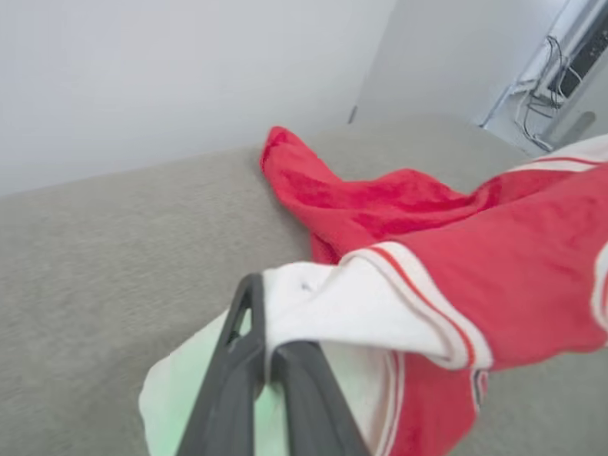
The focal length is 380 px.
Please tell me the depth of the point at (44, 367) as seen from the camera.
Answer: around 19.7 centimetres
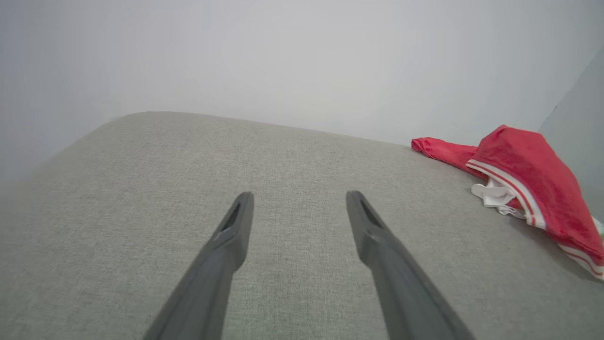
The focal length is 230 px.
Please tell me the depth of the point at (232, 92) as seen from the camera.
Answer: around 55.7 centimetres
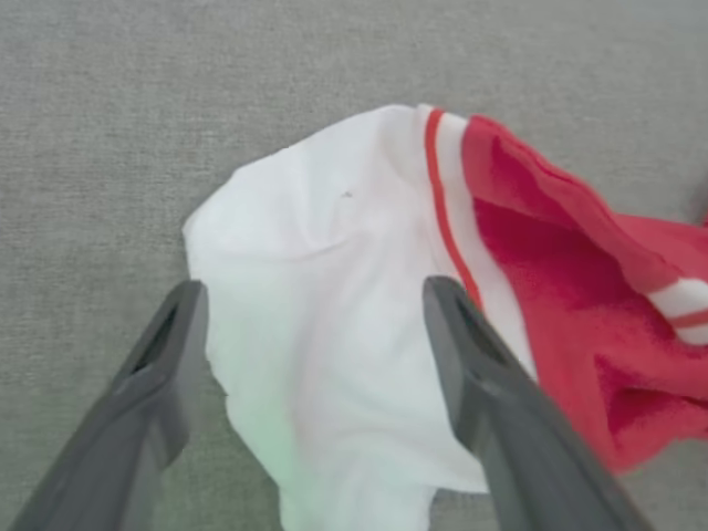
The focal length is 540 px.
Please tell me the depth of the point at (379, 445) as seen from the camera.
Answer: around 15.6 centimetres
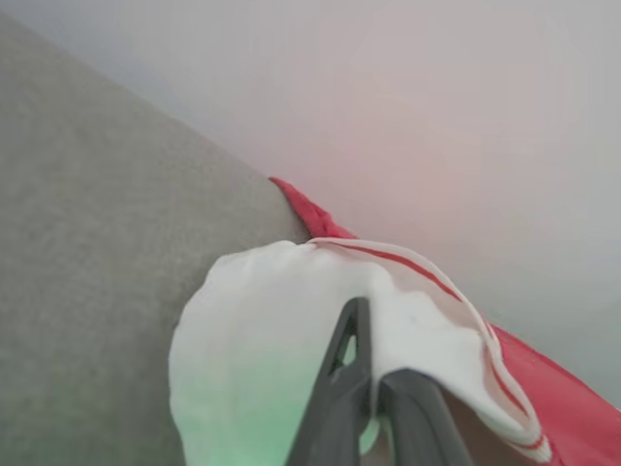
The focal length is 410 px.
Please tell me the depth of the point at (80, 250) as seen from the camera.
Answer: around 19.0 centimetres
